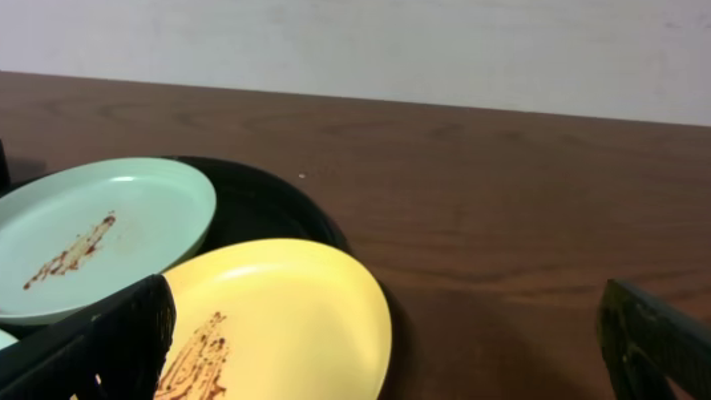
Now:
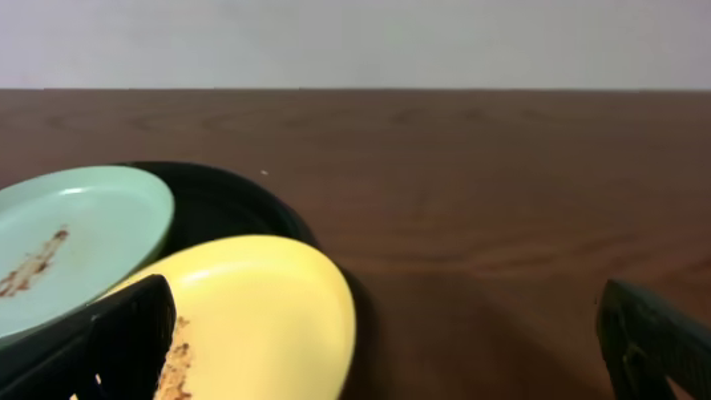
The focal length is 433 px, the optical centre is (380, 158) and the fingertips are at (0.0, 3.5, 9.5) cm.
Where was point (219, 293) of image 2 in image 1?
[255, 292]
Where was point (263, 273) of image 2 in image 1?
[299, 276]
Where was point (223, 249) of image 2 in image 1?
[259, 250]
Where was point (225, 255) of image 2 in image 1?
[260, 257]
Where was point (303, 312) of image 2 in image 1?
[335, 320]
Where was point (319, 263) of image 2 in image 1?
[353, 272]
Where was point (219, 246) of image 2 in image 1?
[256, 247]
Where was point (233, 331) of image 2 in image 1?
[266, 331]
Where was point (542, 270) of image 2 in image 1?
[577, 299]
